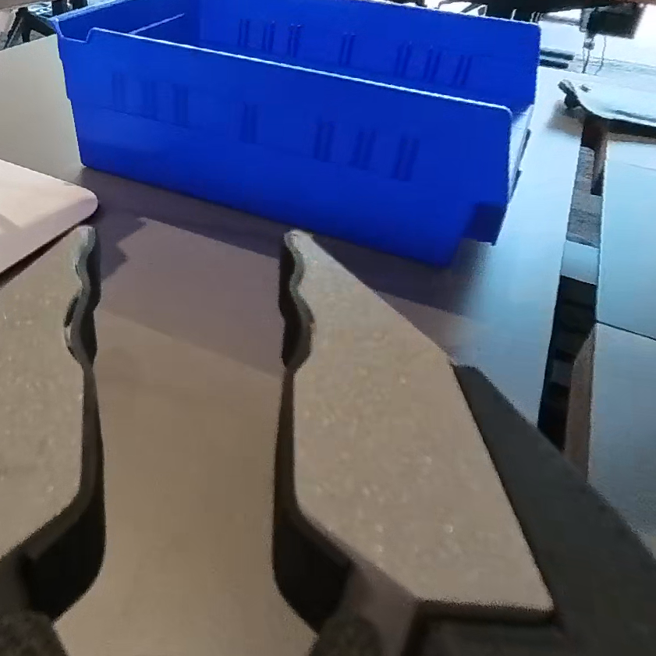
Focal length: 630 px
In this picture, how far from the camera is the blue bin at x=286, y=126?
14.2 in
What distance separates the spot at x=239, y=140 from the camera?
14.8 in
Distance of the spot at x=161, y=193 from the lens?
16.3 in
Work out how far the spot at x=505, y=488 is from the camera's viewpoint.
3.2 in
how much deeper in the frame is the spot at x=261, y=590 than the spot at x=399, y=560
5.6 in
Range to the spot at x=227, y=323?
12.6 in
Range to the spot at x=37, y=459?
2.9 in
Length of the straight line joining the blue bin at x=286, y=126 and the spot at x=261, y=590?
9.9 in
